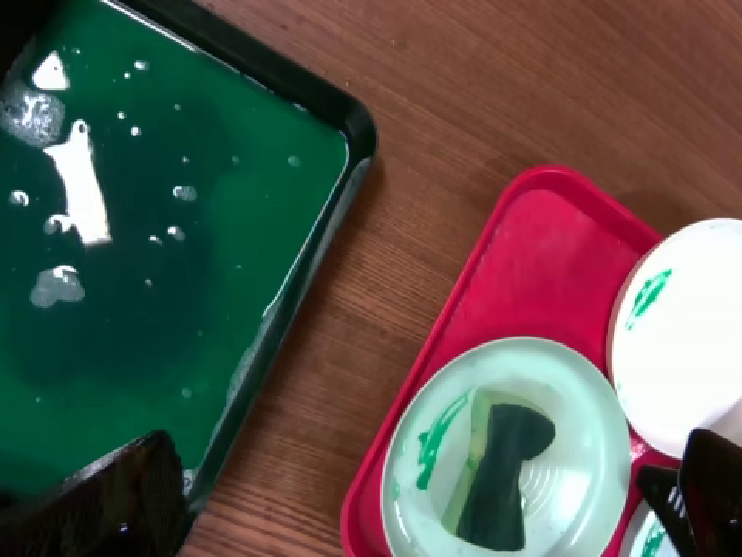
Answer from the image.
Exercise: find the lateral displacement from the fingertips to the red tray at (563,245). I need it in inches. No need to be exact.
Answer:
Right by 4 in
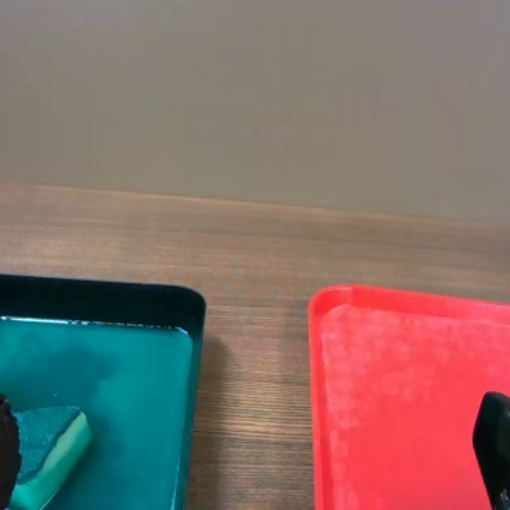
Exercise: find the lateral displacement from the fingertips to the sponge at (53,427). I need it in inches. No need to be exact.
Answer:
Left by 4 in
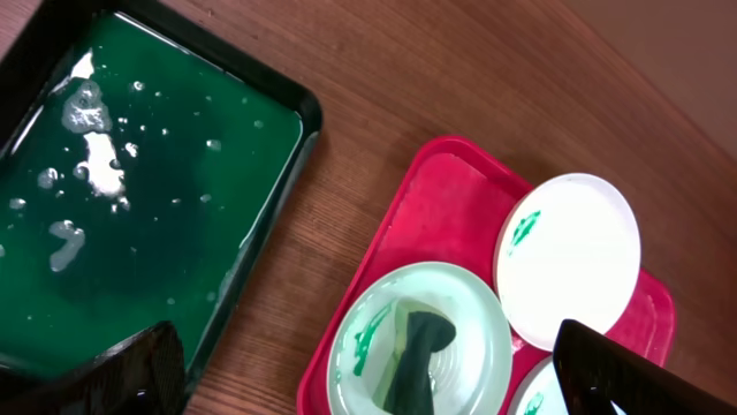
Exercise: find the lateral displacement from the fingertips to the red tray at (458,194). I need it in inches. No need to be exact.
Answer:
Right by 3 in
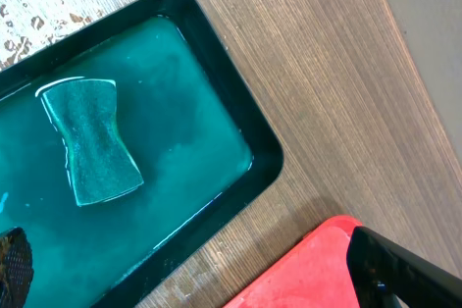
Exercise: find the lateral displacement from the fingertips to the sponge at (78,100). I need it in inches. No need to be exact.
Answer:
Left by 3 in
